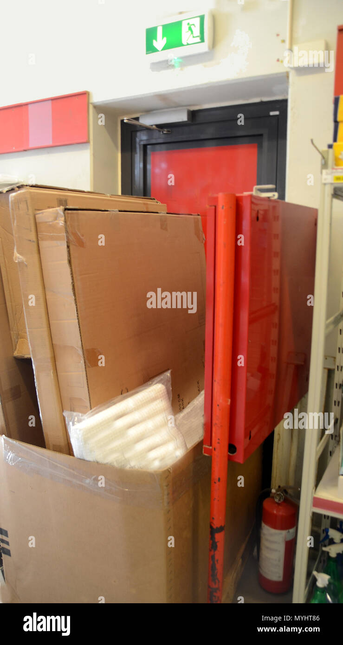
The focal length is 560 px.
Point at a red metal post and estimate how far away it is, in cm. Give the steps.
Location: (220, 386)
Endpoints: (214, 602), (223, 193)
Size in pixels = √((223 - 214)² + (602 - 193)²) = 409 px
Actual size ≈ 131.7 cm
Depth = focal length · actual size / size in pixels = 560 · 131.7 / 409 = 180.3 cm
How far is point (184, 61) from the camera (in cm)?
301.1
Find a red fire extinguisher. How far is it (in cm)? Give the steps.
Location: (276, 543)
Endpoints: (274, 592), (280, 490)
Size in pixels = √((280 - 274)² + (592 - 490)²) = 102 px
Actual size ≈ 47.5 cm
Depth = focal length · actual size / size in pixels = 560 · 47.5 / 102 = 260.8 cm
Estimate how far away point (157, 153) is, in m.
3.566
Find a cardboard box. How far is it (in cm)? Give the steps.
Location: (120, 301)
Endpoints: (114, 212), (129, 390)
Size in pixels = √((129 - 114)² + (390 - 212)²) = 179 px
Actual size ≈ 63.6 cm
Depth = focal length · actual size / size in pixels = 560 · 63.6 / 179 = 199.0 cm
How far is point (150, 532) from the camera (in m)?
1.788
